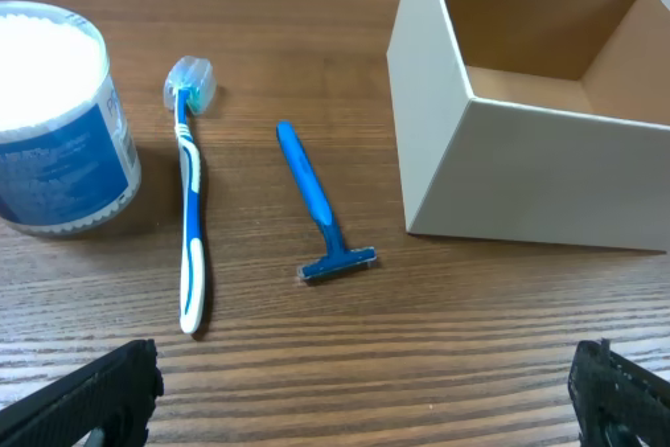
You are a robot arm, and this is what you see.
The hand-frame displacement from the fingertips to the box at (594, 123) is 11 centimeters to the right, 2 centimeters up and 13 centimeters forward.
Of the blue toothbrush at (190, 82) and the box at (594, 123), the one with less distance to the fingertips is the box.
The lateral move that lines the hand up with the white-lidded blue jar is 13 centimeters to the left.
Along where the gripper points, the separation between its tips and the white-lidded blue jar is 10 centimeters.
